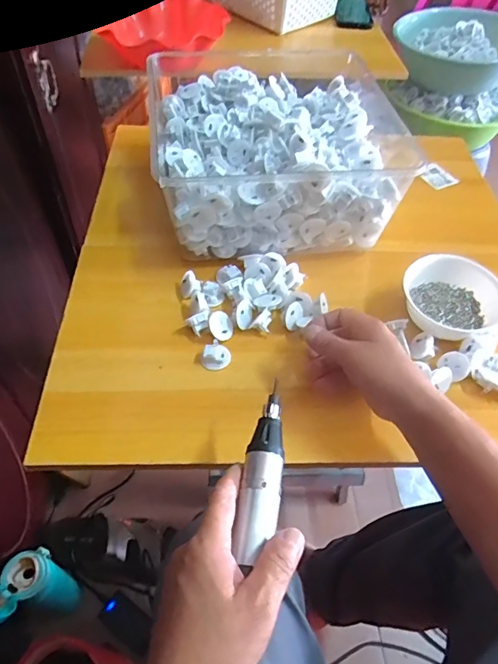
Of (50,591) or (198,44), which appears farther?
(198,44)

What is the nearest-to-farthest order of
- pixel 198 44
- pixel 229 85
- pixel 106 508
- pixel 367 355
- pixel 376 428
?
1. pixel 367 355
2. pixel 376 428
3. pixel 229 85
4. pixel 198 44
5. pixel 106 508

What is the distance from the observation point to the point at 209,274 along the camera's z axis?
58.6 centimetres

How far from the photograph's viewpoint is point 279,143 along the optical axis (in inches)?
22.89

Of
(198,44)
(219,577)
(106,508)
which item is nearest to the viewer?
(219,577)

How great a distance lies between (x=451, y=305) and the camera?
0.567 m

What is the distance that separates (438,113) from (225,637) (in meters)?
1.067

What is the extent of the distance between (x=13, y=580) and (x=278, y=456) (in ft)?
1.629

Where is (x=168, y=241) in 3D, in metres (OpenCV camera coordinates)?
(-0.106, -0.119, 0.624)

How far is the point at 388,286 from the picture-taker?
0.623 m

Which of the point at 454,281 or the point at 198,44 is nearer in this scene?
the point at 454,281

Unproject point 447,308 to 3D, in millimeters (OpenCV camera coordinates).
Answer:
(236, -27, 564)

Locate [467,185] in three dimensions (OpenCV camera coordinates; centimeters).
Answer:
(33.5, -22.4, 72.8)

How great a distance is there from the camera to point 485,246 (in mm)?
652

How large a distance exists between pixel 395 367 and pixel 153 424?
0.790 feet

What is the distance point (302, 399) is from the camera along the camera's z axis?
19.77 inches

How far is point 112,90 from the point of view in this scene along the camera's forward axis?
1140 mm

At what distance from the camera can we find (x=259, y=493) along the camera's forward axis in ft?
1.161

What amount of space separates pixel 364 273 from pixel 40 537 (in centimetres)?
69.4

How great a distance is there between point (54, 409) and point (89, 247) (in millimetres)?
233

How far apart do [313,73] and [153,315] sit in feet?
1.723

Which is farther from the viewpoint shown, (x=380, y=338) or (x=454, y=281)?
(x=454, y=281)

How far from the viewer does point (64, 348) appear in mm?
514
